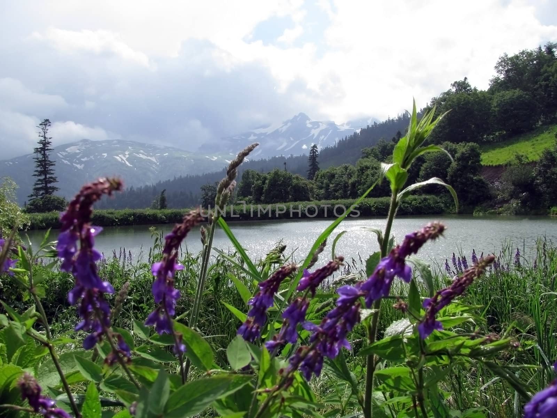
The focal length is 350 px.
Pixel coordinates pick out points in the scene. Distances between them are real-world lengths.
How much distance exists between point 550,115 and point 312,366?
90251 millimetres

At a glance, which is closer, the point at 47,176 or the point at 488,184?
the point at 488,184

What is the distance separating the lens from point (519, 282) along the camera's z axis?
4.97 m

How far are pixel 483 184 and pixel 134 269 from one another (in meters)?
50.9

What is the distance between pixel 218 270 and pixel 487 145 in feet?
255

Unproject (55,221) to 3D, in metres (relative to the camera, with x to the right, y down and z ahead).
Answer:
(-19.24, 1.10, 30.42)

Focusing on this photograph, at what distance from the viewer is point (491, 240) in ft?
47.3

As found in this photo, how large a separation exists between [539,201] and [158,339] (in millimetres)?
52754

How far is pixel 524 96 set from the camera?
2714 inches

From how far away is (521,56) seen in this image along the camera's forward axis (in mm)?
78812

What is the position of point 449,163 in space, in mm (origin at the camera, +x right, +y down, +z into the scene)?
(24995, -6687, 51500)

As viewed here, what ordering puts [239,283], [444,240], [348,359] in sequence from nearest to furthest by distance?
[239,283]
[348,359]
[444,240]

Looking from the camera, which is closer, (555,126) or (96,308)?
(96,308)

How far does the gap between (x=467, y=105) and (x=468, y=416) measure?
81.0 m

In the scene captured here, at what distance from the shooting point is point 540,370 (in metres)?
2.12

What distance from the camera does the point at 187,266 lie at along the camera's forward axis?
480 cm

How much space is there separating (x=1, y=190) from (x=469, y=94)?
8349 centimetres

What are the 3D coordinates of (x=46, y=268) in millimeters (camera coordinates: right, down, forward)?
(-865, 220, 1314)

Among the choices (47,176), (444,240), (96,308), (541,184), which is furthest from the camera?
(47,176)

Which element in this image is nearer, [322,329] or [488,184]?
[322,329]

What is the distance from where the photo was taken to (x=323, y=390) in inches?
108

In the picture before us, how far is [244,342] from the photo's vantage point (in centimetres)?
77

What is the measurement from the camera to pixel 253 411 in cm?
69
